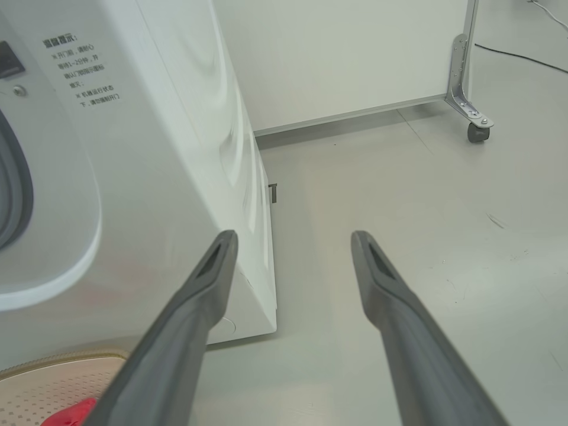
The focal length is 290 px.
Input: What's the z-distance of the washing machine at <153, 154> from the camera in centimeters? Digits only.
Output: 22.0
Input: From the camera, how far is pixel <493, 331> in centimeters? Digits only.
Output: 42.2
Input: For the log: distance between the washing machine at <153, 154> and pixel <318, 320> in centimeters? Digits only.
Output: 38.1
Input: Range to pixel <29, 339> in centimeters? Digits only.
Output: 39.7
